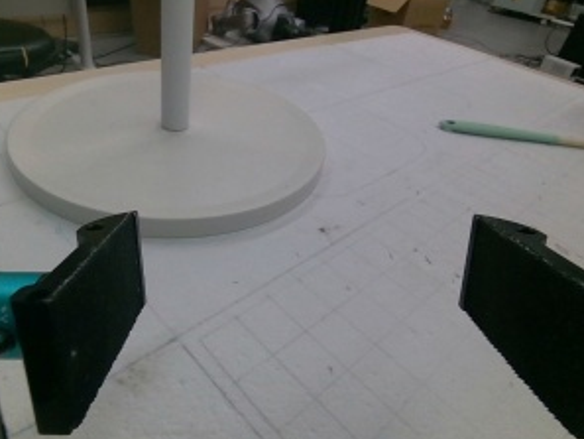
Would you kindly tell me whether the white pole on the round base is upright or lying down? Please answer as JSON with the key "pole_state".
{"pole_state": "upright"}

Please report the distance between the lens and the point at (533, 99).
0.537 meters.

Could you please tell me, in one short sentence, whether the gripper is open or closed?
The gripper is open.

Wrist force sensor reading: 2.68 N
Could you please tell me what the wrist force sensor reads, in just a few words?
It reads 2.68 N.

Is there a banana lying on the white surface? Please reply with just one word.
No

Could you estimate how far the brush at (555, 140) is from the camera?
0.415 meters.

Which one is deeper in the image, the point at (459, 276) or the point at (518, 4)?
The point at (518, 4).

